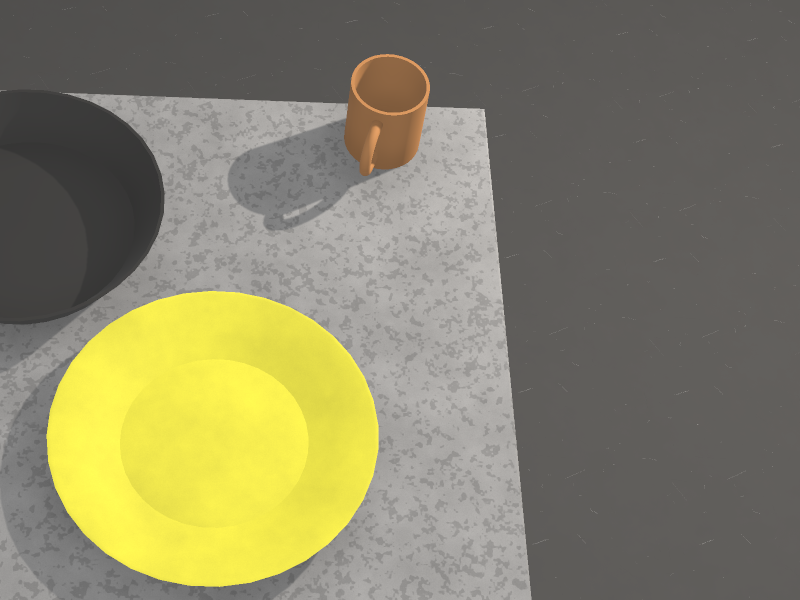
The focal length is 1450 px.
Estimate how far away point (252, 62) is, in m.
2.442
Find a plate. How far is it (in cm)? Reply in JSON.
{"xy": [212, 438], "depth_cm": 116.6}
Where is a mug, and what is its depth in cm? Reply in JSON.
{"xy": [382, 129], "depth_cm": 128.5}
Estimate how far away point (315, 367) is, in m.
1.200
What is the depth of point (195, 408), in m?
1.178
